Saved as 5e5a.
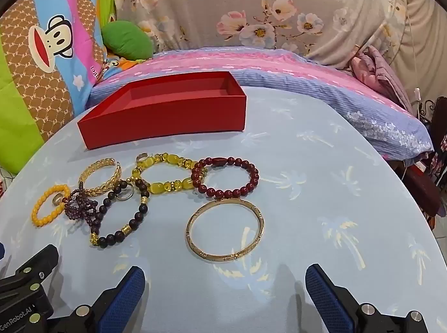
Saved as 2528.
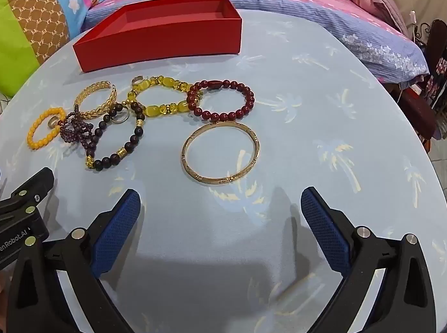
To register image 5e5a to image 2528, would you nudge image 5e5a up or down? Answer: up
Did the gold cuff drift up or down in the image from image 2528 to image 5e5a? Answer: down
